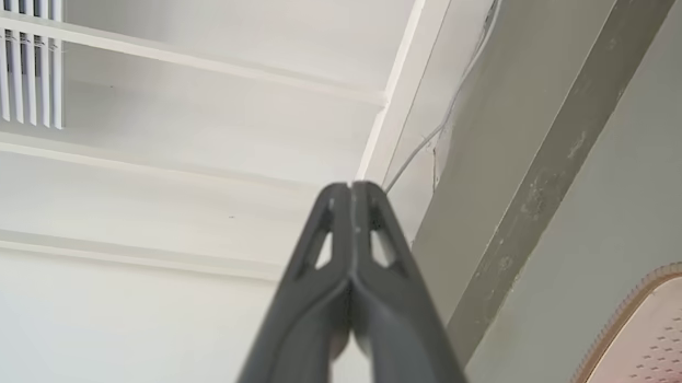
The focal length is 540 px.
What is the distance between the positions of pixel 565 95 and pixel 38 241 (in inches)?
34.59

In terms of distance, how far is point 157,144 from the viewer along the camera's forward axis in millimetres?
1019

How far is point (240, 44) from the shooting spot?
989mm

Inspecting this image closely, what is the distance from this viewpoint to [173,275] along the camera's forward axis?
99.3cm

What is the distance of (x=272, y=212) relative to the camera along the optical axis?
41.90 inches

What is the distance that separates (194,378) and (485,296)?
530 mm

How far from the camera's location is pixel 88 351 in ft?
3.088

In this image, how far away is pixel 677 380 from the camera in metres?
0.481

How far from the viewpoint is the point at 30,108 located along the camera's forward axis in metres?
0.850

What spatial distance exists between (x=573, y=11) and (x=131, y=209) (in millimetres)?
802

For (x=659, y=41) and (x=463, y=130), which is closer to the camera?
(x=659, y=41)

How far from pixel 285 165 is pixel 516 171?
0.477 meters

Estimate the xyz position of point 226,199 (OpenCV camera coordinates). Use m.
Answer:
(-0.221, 0.016, 1.042)

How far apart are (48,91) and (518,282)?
0.800 m

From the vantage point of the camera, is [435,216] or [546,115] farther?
[435,216]

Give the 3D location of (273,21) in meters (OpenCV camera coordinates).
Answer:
(-0.124, -0.314, 0.974)

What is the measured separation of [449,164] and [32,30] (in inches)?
28.13

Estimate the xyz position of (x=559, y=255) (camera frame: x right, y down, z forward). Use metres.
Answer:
(0.309, 0.090, 0.769)

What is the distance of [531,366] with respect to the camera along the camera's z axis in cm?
79.7

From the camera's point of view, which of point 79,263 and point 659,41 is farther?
point 79,263

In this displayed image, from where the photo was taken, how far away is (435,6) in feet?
2.381
